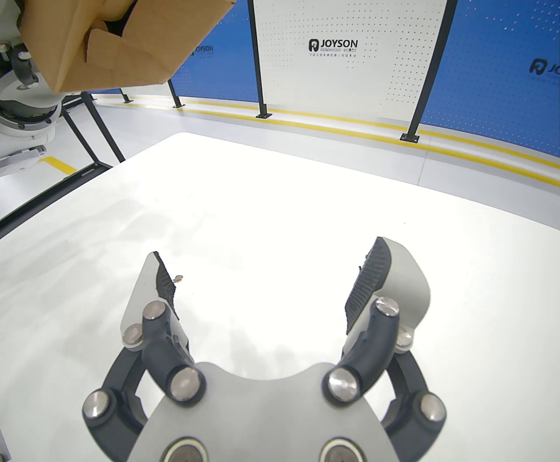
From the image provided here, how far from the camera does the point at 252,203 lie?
375 mm

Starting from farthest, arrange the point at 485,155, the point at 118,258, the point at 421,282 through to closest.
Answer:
the point at 485,155
the point at 118,258
the point at 421,282

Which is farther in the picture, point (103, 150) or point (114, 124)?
point (114, 124)

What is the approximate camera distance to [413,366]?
7.9 cm

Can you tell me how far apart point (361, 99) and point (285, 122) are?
745 millimetres

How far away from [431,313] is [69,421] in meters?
0.38

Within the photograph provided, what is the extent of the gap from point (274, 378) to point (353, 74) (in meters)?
2.12

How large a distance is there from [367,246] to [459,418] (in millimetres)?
187

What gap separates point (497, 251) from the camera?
0.868 ft

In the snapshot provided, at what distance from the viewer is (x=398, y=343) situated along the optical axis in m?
0.08

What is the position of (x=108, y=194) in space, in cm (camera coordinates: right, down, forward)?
(-33.8, -8.8, 44.0)

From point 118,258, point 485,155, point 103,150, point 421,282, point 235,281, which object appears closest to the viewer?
point 421,282

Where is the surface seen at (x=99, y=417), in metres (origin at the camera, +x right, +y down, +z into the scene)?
(-0.051, 0.054, 0.062)

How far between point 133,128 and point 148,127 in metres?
0.21

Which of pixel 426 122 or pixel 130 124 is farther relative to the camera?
pixel 130 124

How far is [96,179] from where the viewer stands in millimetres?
491

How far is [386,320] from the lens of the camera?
7.1cm

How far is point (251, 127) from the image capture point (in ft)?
7.06

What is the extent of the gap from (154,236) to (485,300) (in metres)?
0.45

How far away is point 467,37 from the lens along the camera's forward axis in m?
1.12

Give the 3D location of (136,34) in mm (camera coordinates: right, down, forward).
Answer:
(-73, -111, 107)

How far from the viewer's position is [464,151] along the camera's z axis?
1.48 meters
